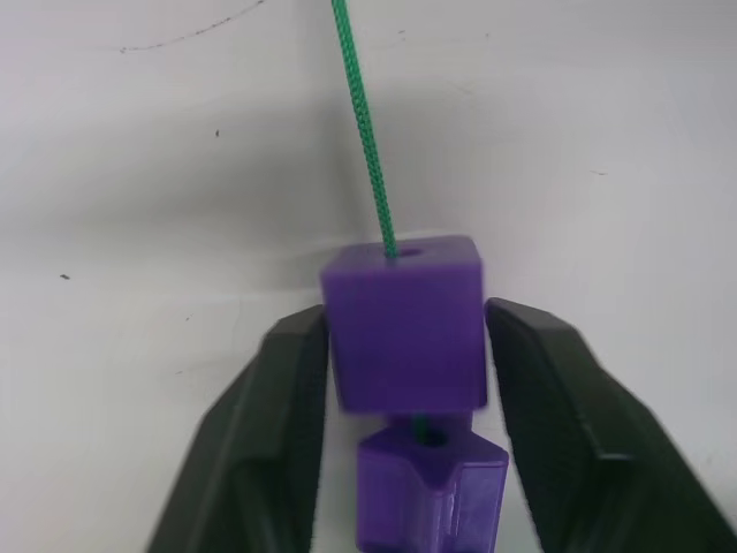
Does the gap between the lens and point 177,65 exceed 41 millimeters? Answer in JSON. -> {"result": true}
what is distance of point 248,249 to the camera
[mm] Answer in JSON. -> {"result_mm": 110}
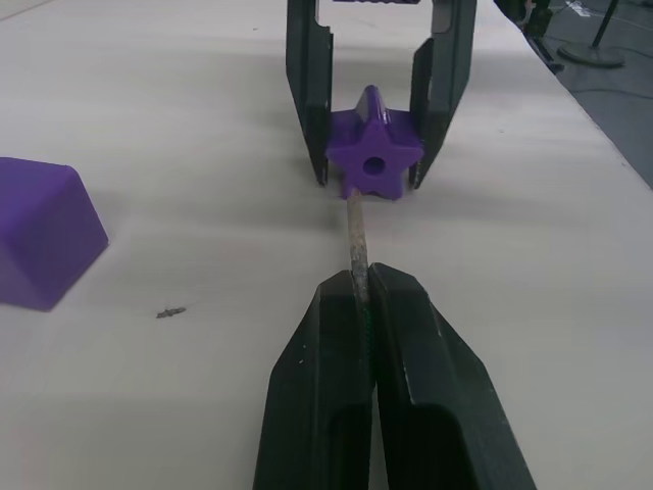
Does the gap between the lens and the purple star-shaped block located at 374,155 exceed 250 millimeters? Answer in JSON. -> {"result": false}
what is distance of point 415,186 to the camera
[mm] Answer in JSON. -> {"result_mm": 152}
